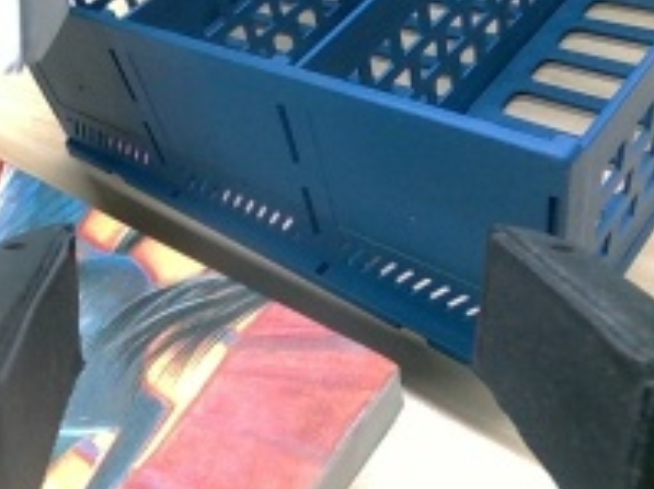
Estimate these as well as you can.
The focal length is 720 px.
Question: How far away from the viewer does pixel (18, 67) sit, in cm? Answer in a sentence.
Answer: Seen from the camera, pixel (18, 67) lies at a depth of 22.6 cm.

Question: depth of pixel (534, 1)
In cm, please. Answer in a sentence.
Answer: Pixel (534, 1) is at a depth of 32.0 cm.

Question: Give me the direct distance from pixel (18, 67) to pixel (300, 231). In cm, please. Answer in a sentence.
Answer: The vector from pixel (18, 67) to pixel (300, 231) has a length of 11.5 cm.

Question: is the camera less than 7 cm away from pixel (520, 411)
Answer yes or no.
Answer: No

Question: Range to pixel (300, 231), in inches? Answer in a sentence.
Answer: Measured from the camera, pixel (300, 231) is 10.4 in away.

